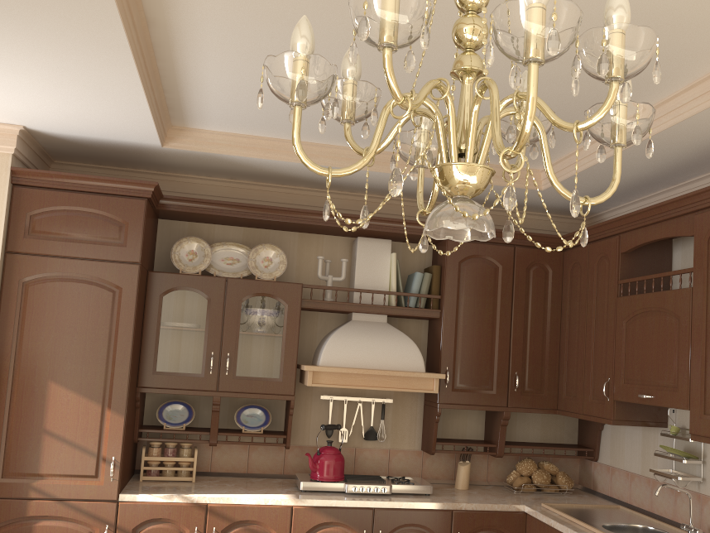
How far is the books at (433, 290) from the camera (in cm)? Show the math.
Edges: (432, 265), (432, 309)
Physical size ~ 25.8 cm
Apparent size = 309 - 265 = 44 px
Focal length ~ 730 px
Distance = focal length * physical size / apparent size = 730 * 25.8 / 44 = 428.0 cm
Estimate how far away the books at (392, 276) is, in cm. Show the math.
Edges: (392, 252), (392, 306)
Physical size ~ 31.0 cm
Apparent size = 306 - 252 = 54 px
Distance = focal length * physical size / apparent size = 730 * 31.0 / 54 = 419.1 cm
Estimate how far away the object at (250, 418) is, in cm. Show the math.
Edges: (234, 418), (271, 418)
Physical size ~ 20.3 cm
Apparent size = 271 - 234 = 37 px
Distance = focal length * physical size / apparent size = 730 * 20.3 / 37 = 400.5 cm
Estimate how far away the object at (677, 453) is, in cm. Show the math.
Edges: (659, 446), (699, 459)
Physical size ~ 19.4 cm
Apparent size = sqrt((699 - 659)**2 + (459 - 446)**2) = 42 px
Distance = focal length * physical size / apparent size = 730 * 19.4 / 42 = 337.2 cm
